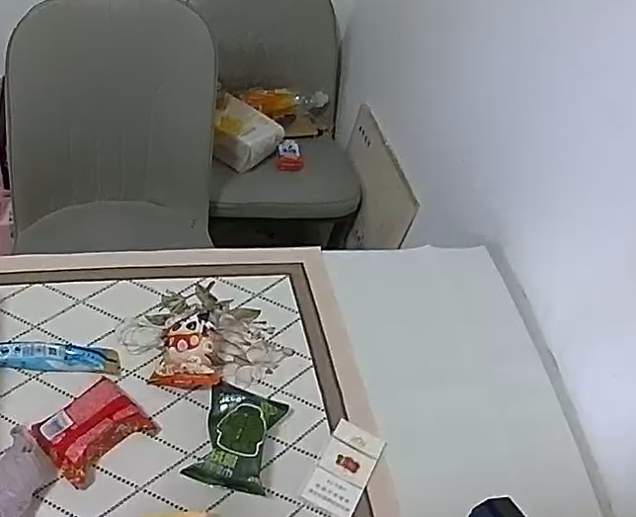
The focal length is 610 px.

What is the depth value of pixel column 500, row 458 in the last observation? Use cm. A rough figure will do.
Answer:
64 centimetres
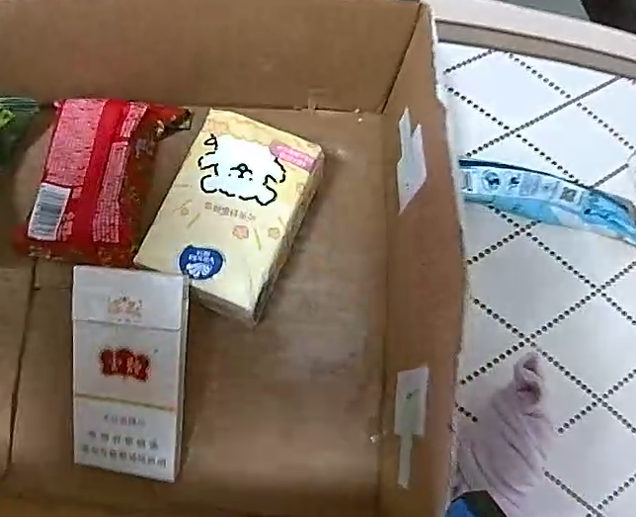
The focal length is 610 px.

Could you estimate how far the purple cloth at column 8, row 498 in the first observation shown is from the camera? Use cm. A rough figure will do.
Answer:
47 centimetres
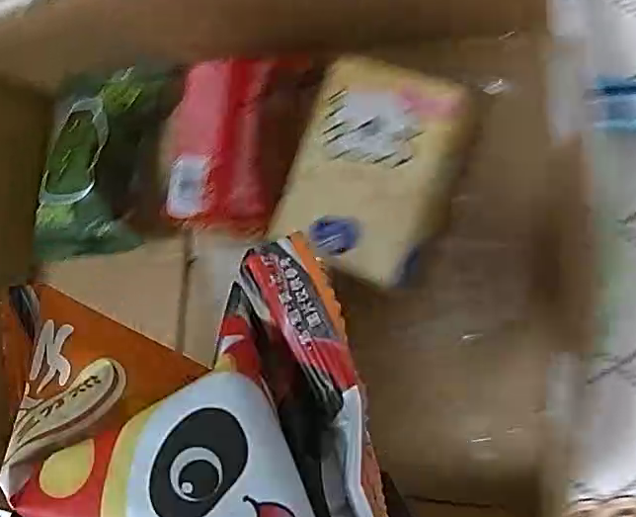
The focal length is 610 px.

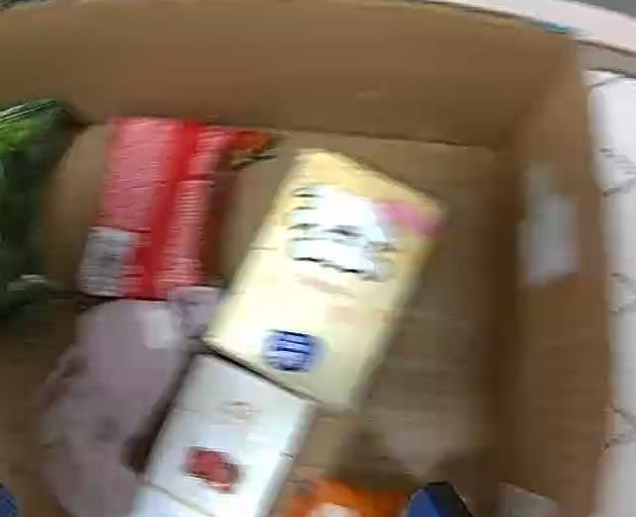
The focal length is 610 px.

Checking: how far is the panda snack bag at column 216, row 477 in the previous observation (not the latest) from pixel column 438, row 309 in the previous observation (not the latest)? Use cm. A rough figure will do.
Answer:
22 centimetres
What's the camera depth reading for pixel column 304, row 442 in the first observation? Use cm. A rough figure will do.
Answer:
60 centimetres
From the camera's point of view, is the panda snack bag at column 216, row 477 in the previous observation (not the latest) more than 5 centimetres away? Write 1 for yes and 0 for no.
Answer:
1
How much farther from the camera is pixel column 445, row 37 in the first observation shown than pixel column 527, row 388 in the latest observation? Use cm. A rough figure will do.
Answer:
79 centimetres
